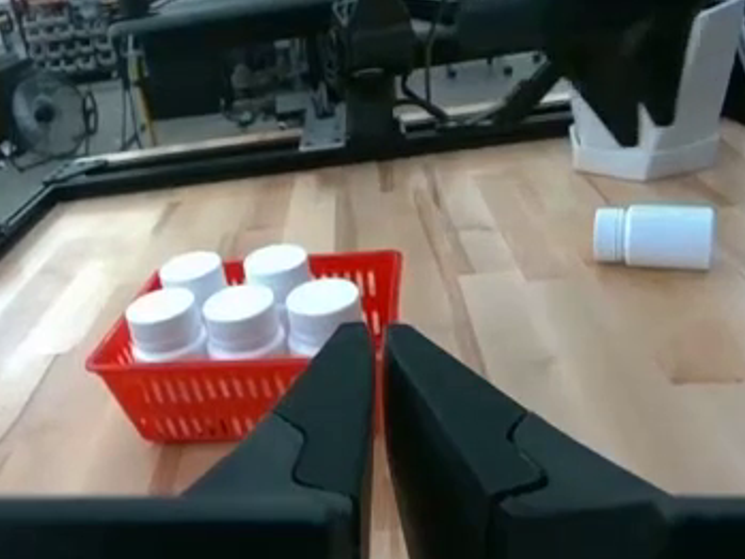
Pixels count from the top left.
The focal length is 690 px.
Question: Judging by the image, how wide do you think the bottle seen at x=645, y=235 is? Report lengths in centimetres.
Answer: Roughly 3.9 cm

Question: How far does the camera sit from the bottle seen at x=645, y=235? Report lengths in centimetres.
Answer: Roughly 42.7 cm

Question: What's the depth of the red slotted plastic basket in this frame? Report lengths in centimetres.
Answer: Roughly 33.3 cm

